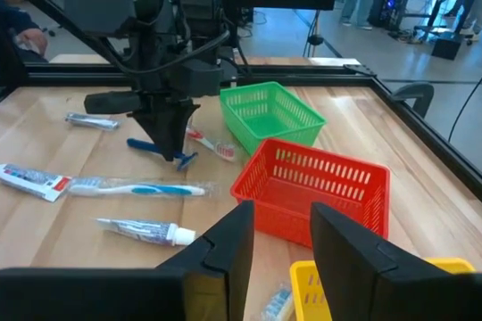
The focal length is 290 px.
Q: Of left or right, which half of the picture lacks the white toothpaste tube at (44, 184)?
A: right
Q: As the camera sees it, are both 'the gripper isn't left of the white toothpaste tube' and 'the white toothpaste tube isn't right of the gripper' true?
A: yes
